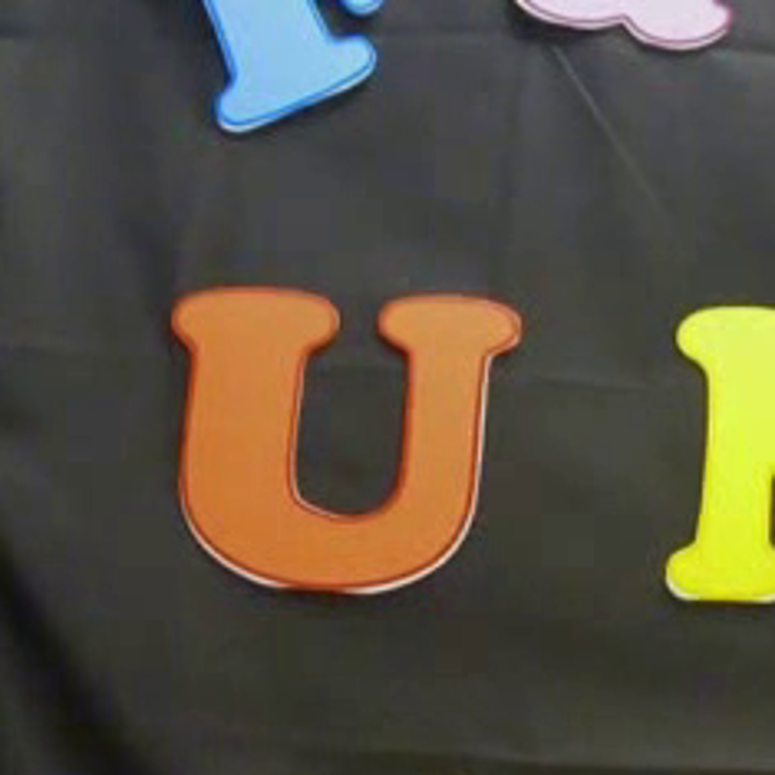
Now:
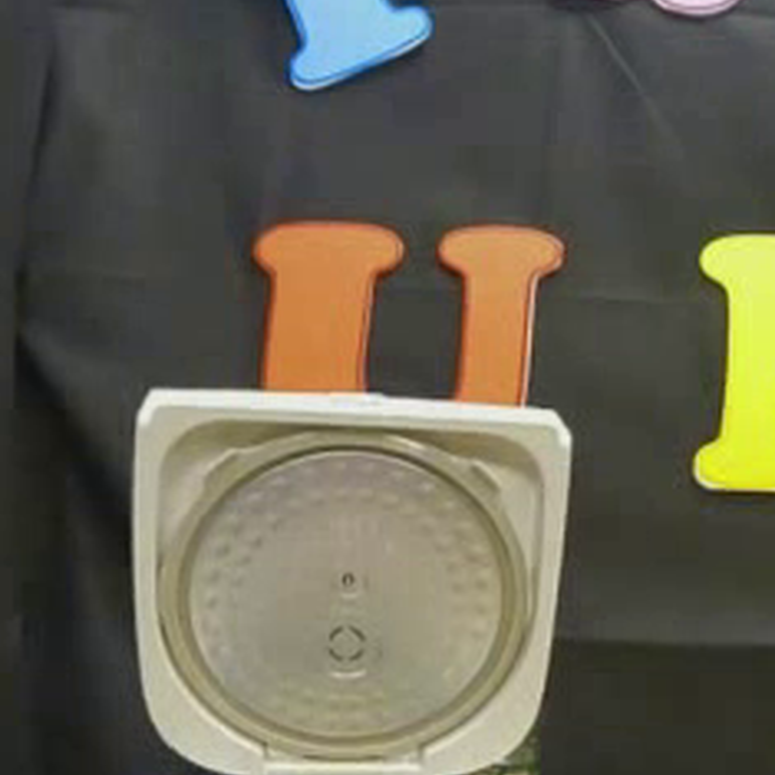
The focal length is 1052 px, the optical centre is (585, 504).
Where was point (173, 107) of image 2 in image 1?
[87, 152]
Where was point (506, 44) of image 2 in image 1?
[461, 81]
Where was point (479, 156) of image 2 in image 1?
[429, 212]
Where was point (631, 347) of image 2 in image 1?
[598, 435]
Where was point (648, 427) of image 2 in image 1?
[616, 526]
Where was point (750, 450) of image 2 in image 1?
[730, 553]
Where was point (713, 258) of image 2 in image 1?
[692, 334]
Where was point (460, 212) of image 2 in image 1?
[405, 278]
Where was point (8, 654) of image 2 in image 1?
out of view
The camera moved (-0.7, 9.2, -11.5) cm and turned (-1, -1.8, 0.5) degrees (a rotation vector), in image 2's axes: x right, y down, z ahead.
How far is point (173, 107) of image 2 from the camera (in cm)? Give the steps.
Match in image 1: (87, 152)
Lens distortion: too large to triangulate
Depth ≈ 99.7 cm
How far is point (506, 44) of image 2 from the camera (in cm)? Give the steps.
Match in image 1: (461, 81)
Lens distortion: too large to triangulate
Depth ≈ 101.0 cm
